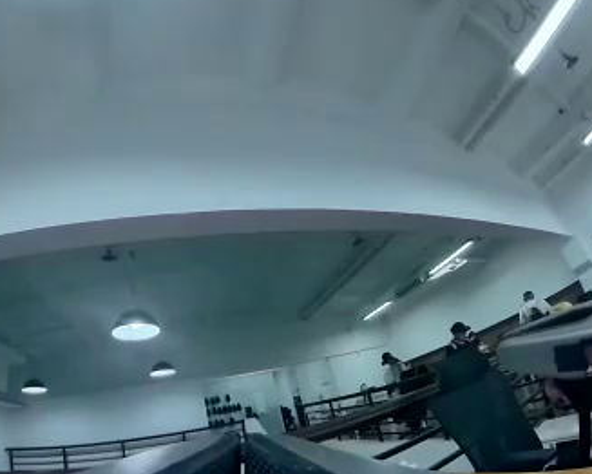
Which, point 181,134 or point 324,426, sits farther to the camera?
point 181,134

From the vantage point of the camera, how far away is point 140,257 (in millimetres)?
3518

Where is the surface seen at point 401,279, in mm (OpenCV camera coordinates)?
(2716, 1015, 6982)

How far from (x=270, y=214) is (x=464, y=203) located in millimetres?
2215

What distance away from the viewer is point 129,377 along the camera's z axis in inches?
193.85

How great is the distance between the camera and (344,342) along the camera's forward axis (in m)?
7.08

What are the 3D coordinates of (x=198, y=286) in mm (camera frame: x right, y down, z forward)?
(-1742, 860, 4626)

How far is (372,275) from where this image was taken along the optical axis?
6412 mm

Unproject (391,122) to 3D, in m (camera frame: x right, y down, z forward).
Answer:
(1.143, -1.371, 3.263)

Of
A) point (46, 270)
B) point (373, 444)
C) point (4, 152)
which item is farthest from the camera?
point (373, 444)

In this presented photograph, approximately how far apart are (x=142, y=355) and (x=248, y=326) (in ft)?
8.86

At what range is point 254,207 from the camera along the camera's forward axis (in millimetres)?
1669

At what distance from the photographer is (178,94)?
2223 millimetres

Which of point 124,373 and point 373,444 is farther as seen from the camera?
point 124,373

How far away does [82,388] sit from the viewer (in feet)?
14.27

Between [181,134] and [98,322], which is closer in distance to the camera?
[181,134]

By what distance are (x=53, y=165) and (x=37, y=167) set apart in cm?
12.3

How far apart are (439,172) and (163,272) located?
3.97 meters

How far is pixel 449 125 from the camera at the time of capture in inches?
152.09

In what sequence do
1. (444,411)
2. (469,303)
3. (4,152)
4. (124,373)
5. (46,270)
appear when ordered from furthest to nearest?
(469,303), (124,373), (46,270), (4,152), (444,411)

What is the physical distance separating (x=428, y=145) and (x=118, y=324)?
4.09 m

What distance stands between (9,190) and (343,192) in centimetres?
226.1

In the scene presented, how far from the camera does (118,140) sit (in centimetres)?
170.0
